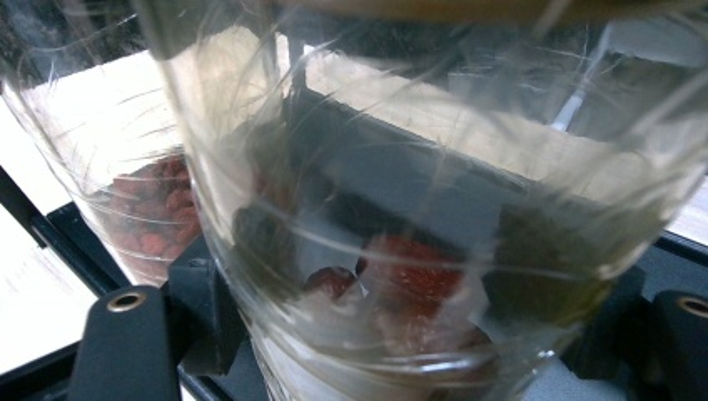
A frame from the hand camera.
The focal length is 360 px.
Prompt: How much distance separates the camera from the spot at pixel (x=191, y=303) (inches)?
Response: 2.6

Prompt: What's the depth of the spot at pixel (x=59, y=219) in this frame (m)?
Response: 0.195

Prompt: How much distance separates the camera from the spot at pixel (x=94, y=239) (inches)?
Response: 7.4

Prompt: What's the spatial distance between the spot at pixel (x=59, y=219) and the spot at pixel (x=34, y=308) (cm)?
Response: 4.7

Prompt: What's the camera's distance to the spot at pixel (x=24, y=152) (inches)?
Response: 10.4

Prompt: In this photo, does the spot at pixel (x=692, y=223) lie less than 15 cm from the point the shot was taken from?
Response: no

